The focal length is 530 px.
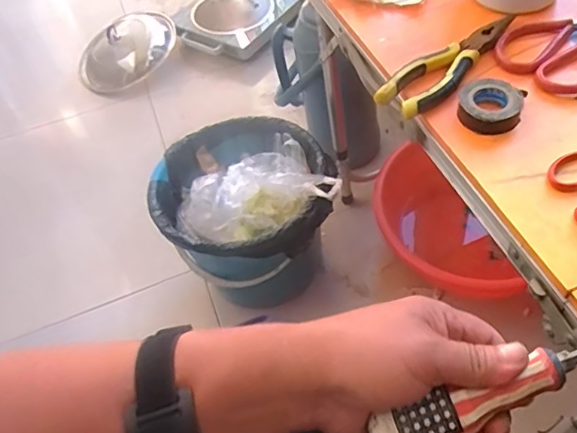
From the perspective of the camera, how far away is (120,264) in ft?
3.834

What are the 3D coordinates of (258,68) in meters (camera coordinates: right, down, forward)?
(-0.075, -0.386, 1.382)

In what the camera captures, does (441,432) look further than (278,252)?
No

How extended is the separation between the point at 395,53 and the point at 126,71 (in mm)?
1091

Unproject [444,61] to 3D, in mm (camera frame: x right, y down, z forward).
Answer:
(148, -148, 483)

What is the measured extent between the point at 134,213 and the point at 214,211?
0.453 metres

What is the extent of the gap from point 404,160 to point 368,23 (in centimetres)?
49.2

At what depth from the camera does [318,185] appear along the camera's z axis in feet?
2.647

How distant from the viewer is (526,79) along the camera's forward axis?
0.467m

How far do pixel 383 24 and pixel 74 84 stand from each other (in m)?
1.250

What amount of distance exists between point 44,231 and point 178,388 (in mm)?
1111

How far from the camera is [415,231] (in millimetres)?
1080

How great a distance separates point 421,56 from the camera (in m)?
0.492

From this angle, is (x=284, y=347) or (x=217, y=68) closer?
(x=284, y=347)

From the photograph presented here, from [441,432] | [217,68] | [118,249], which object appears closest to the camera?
[441,432]

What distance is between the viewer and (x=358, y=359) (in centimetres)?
27.9

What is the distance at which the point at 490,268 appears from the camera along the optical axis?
3.087 ft

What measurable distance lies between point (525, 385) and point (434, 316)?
6.2 centimetres

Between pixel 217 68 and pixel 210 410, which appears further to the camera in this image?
pixel 217 68

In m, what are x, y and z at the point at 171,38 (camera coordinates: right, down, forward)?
(-0.306, -0.474, 1.439)

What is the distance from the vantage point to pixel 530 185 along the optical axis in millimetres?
399

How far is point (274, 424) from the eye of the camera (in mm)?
299

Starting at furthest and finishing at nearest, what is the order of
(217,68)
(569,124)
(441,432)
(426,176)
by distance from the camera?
(217,68), (426,176), (569,124), (441,432)
